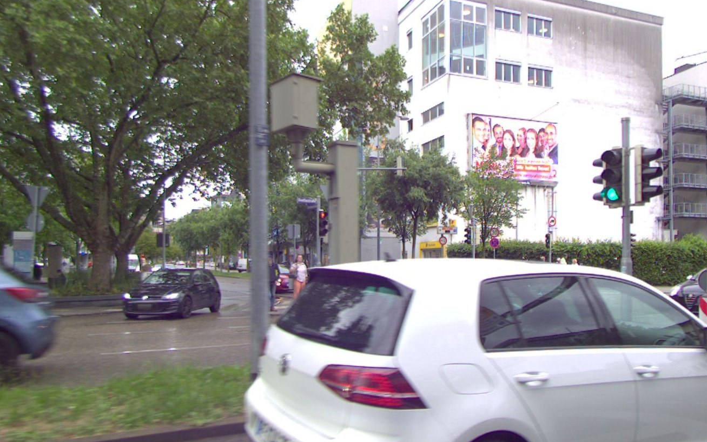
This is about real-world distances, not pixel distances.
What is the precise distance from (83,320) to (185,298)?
9.26 meters

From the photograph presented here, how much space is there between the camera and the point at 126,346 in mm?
8750

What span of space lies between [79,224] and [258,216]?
1923cm

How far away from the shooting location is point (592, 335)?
114 inches

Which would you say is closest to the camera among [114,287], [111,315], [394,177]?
[111,315]

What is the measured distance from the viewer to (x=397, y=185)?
32.0 m

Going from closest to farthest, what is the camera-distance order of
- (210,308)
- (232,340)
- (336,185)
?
(336,185) < (232,340) < (210,308)

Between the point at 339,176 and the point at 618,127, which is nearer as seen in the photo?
the point at 339,176

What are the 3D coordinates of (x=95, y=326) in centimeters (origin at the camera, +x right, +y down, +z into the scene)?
(-315, 124, 648)

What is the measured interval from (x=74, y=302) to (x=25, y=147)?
2368cm

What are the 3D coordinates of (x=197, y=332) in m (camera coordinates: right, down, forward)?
(-3.22, 2.22, 10.92)

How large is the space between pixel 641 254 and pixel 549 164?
60.8 feet

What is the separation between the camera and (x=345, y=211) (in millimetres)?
6009

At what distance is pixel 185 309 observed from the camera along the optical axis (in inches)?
602

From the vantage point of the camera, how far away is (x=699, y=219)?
5691 cm

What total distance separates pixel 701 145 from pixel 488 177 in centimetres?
3884

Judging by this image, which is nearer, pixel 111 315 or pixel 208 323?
pixel 208 323

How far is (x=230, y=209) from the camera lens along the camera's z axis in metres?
51.5

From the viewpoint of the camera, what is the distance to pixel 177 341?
9.29 meters

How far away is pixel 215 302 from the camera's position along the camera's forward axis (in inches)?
697

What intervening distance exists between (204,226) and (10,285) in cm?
5315

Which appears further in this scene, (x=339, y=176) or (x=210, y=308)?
(x=210, y=308)

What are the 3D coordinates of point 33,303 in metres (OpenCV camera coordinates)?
(-3.61, 0.89, 6.01)
